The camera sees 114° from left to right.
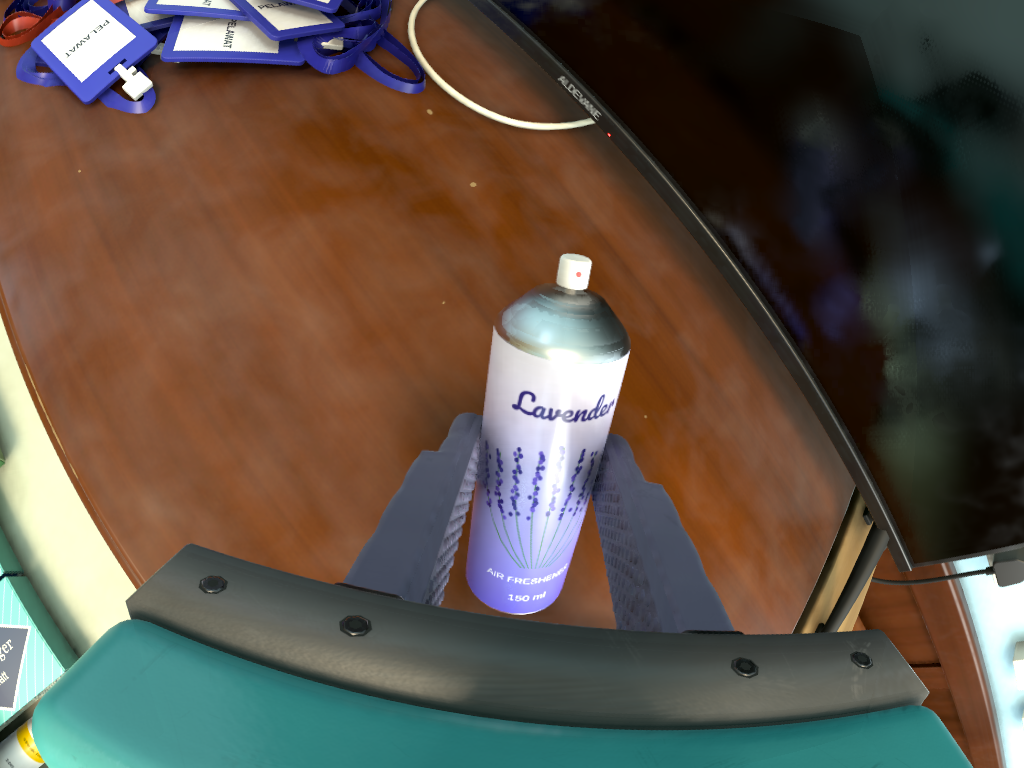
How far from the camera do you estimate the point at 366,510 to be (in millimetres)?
246

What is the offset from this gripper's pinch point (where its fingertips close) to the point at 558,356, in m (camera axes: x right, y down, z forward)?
(0.003, -0.035, -0.056)

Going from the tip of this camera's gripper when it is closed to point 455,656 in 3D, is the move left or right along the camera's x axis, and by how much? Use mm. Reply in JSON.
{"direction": "left", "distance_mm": 18}

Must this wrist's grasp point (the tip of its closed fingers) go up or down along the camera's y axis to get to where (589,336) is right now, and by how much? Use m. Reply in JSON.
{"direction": "up", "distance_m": 0.042}

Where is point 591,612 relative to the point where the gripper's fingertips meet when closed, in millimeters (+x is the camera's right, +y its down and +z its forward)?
(36, 106, 71)

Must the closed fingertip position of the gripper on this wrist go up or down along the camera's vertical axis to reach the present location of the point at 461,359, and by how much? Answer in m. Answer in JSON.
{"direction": "up", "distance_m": 0.041}

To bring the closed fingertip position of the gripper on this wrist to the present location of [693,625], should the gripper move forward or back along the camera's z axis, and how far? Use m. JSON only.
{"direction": "back", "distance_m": 0.117}

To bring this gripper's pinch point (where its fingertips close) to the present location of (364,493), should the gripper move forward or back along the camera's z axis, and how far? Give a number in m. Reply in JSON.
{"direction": "forward", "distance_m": 0.042}

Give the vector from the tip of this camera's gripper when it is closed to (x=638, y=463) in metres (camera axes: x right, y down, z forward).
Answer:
(0.072, 0.024, 0.119)

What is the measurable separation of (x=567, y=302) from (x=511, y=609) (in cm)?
13.6

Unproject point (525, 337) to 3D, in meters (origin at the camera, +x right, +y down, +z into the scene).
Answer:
(0.004, -0.014, 0.154)

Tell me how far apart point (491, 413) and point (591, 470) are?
0.136 feet

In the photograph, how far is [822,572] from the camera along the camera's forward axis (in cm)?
38.9

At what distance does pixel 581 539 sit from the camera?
29.1 cm

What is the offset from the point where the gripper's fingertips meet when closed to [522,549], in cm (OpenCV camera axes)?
(-0.7, 3.6, -1.6)

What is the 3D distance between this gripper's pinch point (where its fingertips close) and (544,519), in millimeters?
32

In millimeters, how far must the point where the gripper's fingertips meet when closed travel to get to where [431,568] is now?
109

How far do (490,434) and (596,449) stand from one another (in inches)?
1.46

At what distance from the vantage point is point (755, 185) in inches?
10.92

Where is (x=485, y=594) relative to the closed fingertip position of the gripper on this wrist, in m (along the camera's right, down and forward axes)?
(-0.022, 0.064, 0.005)
